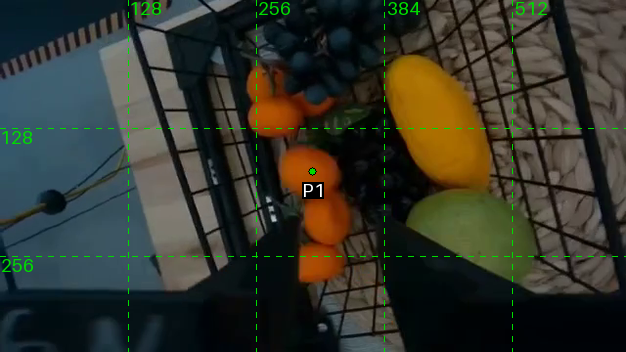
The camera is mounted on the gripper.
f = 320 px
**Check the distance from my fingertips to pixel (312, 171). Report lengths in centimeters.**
About 12.5 centimetres.

